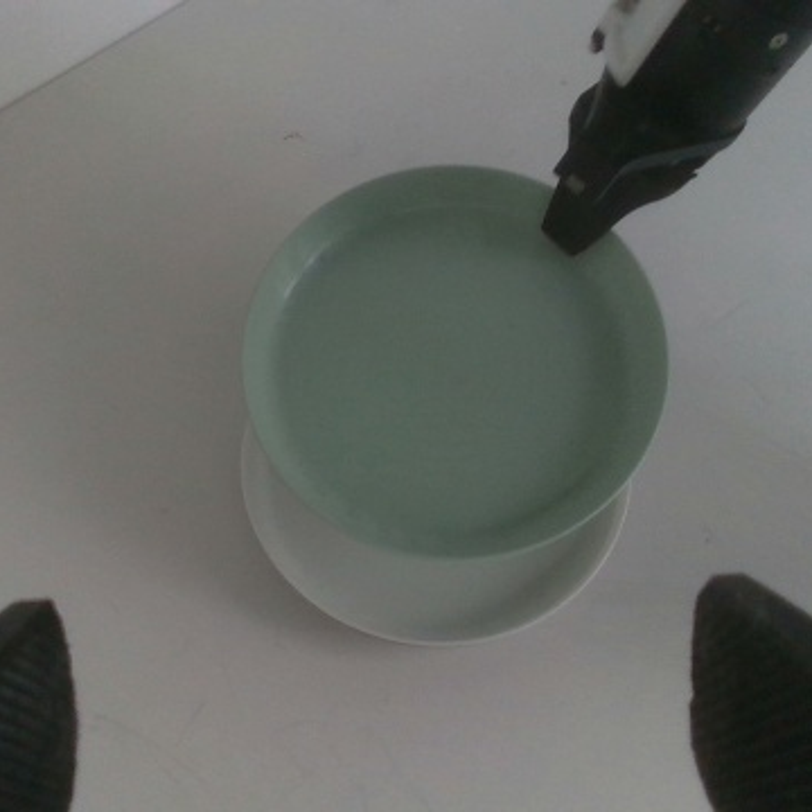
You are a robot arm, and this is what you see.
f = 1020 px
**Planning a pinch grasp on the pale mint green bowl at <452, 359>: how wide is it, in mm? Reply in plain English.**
The true width of the pale mint green bowl at <452, 359> is 178 millimetres.

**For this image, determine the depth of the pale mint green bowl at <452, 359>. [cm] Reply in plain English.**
Relative to the camera, the pale mint green bowl at <452, 359> sits at a depth of 45.7 centimetres.

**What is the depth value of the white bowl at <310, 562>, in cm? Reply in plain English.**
The white bowl at <310, 562> has a depth from the camera of 48.6 centimetres.

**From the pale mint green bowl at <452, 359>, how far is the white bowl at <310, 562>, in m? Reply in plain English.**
The pale mint green bowl at <452, 359> and the white bowl at <310, 562> are 0.119 metres apart.

